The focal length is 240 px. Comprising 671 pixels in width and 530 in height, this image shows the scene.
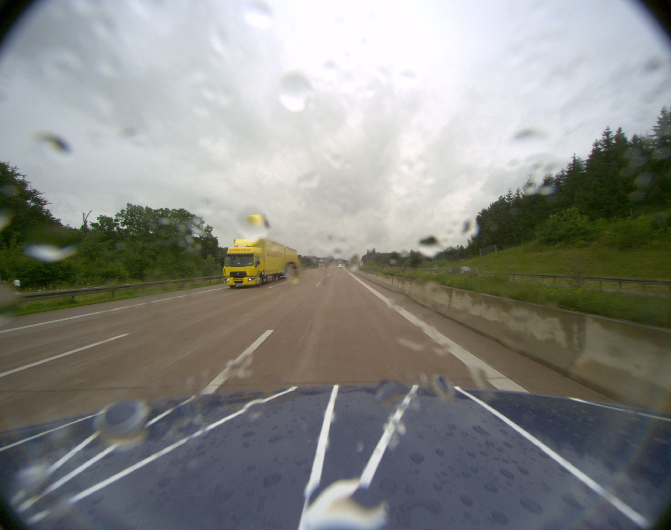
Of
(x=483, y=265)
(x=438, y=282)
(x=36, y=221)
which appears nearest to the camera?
(x=438, y=282)

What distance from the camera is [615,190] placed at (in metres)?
36.3

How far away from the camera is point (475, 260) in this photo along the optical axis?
52781 millimetres

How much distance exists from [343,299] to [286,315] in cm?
405

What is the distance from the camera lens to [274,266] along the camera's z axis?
73.8ft

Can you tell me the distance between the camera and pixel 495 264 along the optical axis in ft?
141

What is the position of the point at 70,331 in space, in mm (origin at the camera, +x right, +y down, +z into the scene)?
(-7679, 1837, 6781)

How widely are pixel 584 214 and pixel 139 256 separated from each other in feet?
228

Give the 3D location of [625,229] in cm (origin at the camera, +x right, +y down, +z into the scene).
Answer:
(3355, -439, 2743)

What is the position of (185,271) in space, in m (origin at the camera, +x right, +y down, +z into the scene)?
(-27.74, 0.72, 43.14)

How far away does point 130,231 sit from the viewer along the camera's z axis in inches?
1773

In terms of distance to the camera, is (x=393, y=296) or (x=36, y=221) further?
(x=36, y=221)

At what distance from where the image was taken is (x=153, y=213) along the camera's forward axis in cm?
4328

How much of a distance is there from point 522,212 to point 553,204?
5115mm

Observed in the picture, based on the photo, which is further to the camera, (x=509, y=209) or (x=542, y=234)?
(x=509, y=209)

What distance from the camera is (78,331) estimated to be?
6.79 m

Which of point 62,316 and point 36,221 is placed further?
point 36,221

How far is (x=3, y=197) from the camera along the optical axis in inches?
1009

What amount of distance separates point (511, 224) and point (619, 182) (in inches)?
721

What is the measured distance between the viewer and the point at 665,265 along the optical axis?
67.7 ft

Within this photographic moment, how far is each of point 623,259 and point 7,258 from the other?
56954mm

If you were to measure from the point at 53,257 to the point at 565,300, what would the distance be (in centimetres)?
3619

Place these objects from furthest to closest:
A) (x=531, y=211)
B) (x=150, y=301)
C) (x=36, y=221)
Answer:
(x=531, y=211) > (x=36, y=221) > (x=150, y=301)
